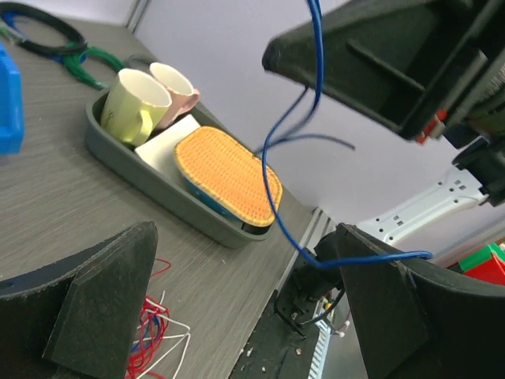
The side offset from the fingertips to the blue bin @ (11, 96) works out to 251 mm left.
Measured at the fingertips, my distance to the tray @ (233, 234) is 337 mm.
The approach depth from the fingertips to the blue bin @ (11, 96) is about 205 mm.
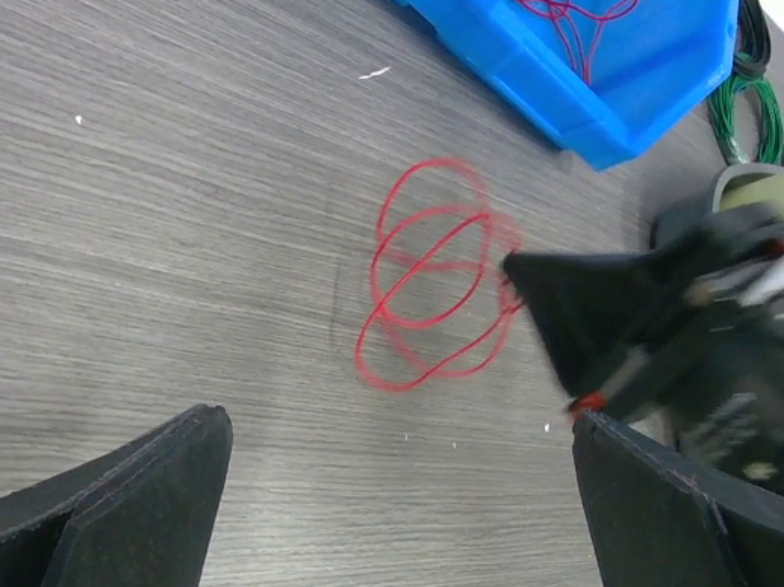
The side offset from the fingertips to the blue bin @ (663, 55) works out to 168 mm right.
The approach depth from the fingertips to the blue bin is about 310 mm.
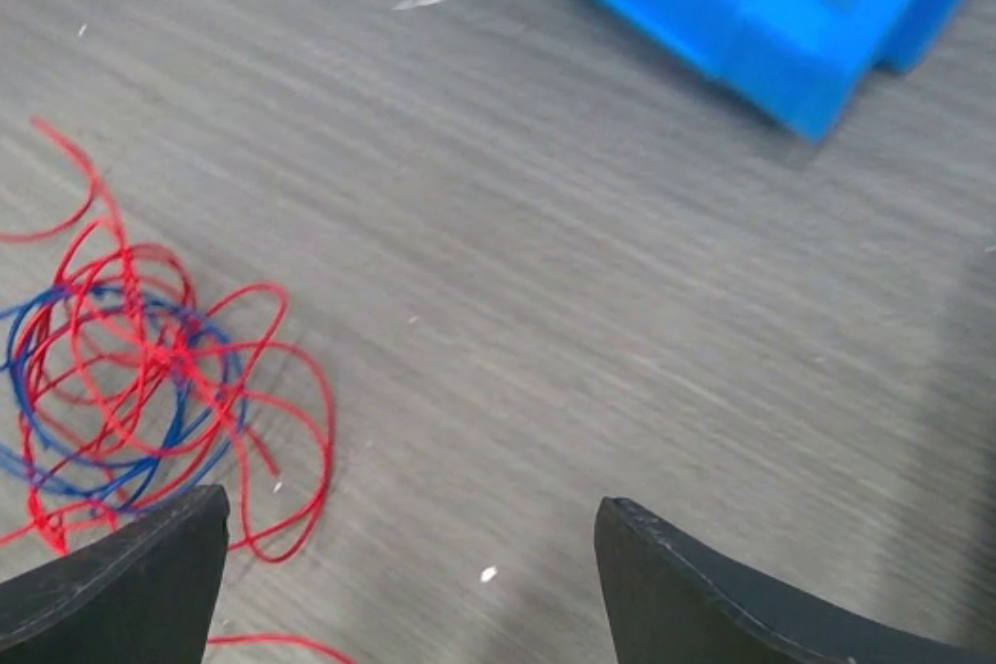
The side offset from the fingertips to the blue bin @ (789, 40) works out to 113 mm right.
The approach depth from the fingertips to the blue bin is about 148 mm.
